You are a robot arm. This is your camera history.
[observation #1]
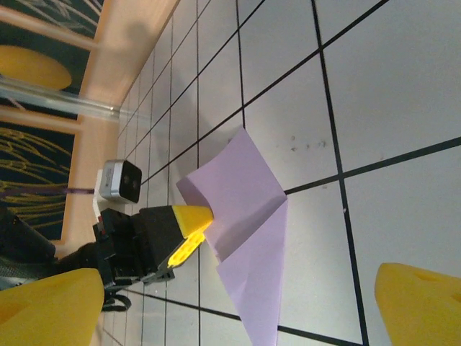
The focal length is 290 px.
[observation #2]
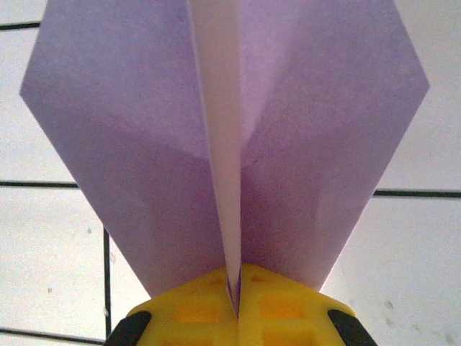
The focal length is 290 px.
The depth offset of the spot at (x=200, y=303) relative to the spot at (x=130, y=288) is -4.1 inches.
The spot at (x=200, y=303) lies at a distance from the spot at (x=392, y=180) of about 4.7 inches.
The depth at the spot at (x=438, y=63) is 5.4 inches.
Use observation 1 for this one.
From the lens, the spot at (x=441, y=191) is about 5.4 inches away.
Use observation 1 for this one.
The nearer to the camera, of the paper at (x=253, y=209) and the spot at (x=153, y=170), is the paper at (x=253, y=209).
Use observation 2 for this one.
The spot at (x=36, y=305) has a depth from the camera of 7.3 inches.
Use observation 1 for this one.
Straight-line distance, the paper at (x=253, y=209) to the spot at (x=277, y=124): 3.1 inches.
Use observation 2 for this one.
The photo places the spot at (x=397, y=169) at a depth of 5.7 inches.
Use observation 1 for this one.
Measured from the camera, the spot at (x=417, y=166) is 5.8 inches away.
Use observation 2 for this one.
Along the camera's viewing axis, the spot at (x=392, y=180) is 5.7 inches out.
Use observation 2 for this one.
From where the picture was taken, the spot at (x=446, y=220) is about 5.6 inches away.
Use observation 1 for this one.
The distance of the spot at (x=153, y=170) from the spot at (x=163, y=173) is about 2.1 inches.
